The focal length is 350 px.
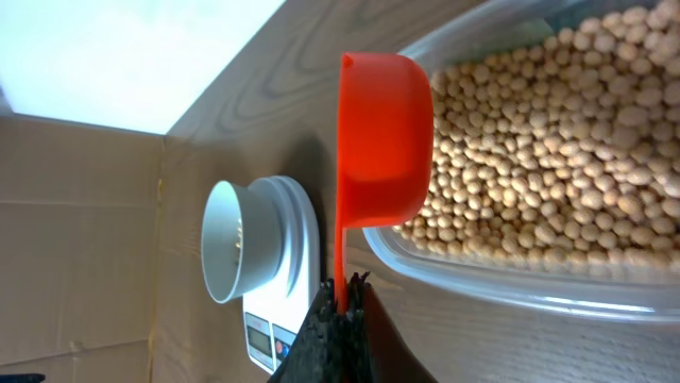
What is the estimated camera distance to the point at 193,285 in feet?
2.306

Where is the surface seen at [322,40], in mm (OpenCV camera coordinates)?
(-16, -163, 378)

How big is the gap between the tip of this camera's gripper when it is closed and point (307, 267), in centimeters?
23.8

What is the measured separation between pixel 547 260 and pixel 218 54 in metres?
0.605

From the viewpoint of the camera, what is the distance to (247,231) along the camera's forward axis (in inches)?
11.93

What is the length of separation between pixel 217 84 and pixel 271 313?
19.06 inches

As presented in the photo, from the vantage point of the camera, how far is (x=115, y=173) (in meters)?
0.996

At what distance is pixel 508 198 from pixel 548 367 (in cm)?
9.8

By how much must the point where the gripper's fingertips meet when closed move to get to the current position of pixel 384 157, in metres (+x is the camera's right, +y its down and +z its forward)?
(0.014, -0.044, 0.002)

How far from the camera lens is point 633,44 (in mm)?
124

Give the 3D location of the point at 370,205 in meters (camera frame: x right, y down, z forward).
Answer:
(0.010, 0.005, 0.098)

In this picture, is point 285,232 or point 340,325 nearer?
point 340,325

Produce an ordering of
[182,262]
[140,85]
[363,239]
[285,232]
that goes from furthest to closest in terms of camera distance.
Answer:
[182,262] → [140,85] → [285,232] → [363,239]

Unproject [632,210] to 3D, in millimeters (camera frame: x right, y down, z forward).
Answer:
(112, 8, 128)

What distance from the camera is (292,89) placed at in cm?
42.4

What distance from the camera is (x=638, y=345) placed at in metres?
0.152

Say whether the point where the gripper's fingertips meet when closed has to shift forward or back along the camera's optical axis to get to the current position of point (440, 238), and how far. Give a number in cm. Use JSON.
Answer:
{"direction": "forward", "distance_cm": 7.9}

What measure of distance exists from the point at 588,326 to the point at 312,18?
38.3 centimetres

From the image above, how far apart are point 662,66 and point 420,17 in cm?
18.0

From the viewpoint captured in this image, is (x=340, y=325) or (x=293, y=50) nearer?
(x=340, y=325)

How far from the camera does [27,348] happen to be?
0.838 m

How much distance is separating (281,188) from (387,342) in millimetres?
301

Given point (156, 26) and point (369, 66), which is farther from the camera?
point (156, 26)

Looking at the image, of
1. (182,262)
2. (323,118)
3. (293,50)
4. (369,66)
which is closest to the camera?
(369,66)

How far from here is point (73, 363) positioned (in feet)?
2.898

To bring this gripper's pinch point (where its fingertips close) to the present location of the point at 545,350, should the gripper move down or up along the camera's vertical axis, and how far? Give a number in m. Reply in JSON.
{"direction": "down", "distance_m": 0.050}

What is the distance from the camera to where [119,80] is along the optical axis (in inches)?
27.62
